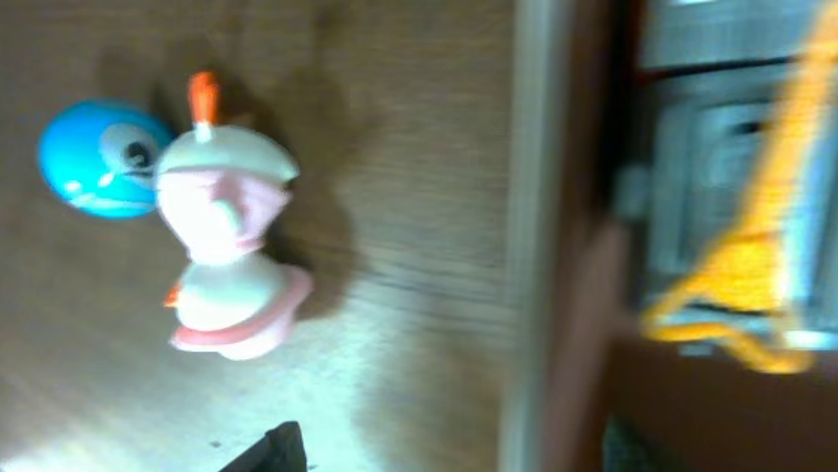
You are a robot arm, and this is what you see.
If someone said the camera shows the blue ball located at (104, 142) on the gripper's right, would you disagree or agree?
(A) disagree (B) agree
A
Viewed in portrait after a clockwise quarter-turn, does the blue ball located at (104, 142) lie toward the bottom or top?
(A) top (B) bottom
A
